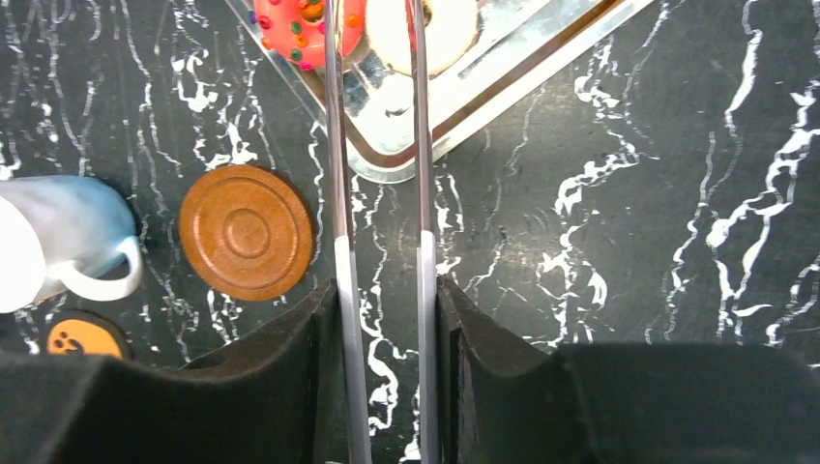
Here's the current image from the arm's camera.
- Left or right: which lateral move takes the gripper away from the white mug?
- Right
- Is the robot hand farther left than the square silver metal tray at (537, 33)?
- Yep
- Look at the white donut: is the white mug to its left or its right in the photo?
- Left
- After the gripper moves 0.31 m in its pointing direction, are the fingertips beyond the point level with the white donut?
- Yep
